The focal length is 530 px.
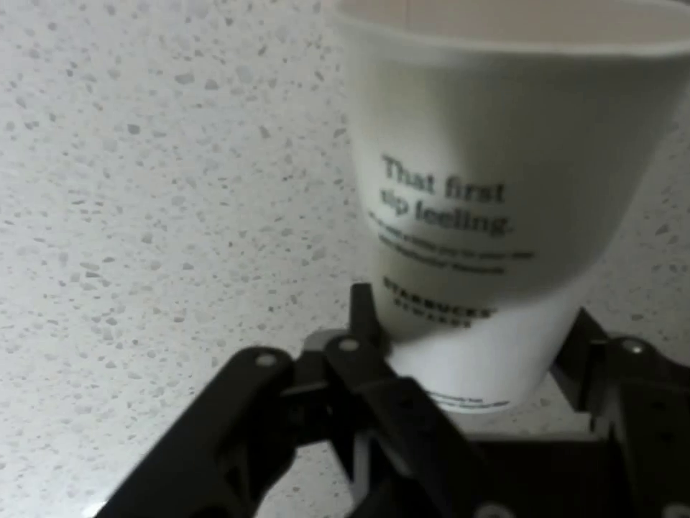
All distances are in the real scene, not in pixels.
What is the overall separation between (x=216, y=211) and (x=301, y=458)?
11.9 cm

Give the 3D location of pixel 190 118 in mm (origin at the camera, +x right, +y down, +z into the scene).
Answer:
(-48, -44, 167)

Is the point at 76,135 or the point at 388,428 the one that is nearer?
the point at 388,428

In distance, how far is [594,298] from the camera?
0.661 ft

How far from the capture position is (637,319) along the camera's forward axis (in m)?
0.207

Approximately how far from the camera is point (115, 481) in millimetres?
234

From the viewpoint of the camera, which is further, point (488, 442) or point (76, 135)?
point (76, 135)

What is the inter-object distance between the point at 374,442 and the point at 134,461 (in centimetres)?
17.4

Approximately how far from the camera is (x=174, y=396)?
0.215m

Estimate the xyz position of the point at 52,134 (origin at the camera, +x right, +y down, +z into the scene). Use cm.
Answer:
(-9.1, -3.9, 16.7)

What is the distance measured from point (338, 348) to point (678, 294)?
0.154 meters

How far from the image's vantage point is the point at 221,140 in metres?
0.170

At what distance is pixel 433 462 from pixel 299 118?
120 mm

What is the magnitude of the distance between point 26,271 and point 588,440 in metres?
0.184

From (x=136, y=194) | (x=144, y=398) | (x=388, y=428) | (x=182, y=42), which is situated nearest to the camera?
(x=388, y=428)

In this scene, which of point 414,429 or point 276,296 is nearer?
point 414,429

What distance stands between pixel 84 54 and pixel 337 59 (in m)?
0.074

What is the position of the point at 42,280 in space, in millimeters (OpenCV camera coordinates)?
(-107, 8, 190)

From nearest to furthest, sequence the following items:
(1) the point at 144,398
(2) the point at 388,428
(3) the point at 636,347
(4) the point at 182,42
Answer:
(2) the point at 388,428
(3) the point at 636,347
(4) the point at 182,42
(1) the point at 144,398

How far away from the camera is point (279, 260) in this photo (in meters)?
0.190

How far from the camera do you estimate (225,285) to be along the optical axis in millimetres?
194

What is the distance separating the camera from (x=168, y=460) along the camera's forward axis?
88mm

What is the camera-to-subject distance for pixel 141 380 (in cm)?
21.1
